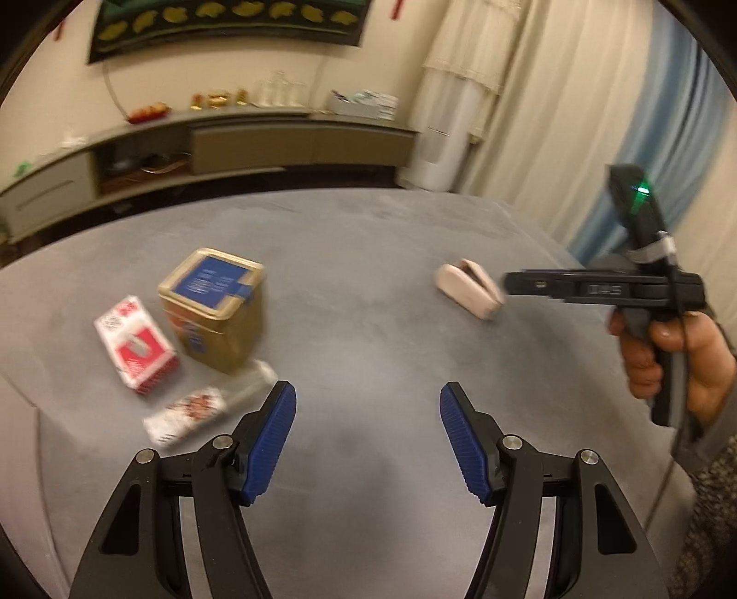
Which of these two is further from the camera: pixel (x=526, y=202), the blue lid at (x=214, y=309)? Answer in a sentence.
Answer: It would be pixel (x=526, y=202).
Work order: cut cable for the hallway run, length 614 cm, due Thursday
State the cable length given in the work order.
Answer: The cable length is 614 cm.
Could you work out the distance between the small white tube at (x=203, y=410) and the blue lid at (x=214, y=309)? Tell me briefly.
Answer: Roughly 2.2 in.
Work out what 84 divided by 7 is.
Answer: 84 divided by 7 is 12.
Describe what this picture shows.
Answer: A gripper with two blue-padded fingers faces a grey table holding a gold tin, a red and white box, a clear tube with a label and a pale pink object, while a hand on the right holds a black device with a green light.
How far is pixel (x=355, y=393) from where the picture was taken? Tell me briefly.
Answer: Depth: 6.6 in.
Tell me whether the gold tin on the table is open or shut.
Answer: The gold tin is shut.
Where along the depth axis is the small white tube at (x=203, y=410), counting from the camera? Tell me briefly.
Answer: Somewhere near 5.1 in.
